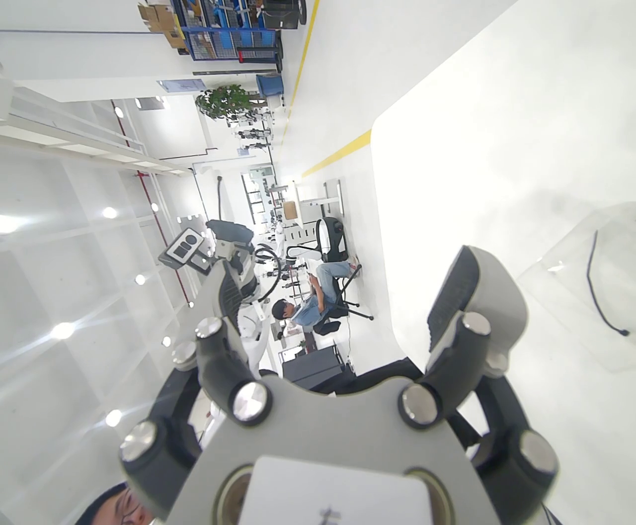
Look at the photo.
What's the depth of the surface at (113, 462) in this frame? Somewhere near 358.0 centimetres.
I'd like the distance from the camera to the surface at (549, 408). It's roughly 25.6 centimetres from the lens.
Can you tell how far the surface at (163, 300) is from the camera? Approximately 528.8 centimetres.
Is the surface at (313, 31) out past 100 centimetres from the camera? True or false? true
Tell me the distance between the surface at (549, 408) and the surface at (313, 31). 357.2 centimetres or so.
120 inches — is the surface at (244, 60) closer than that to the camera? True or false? false
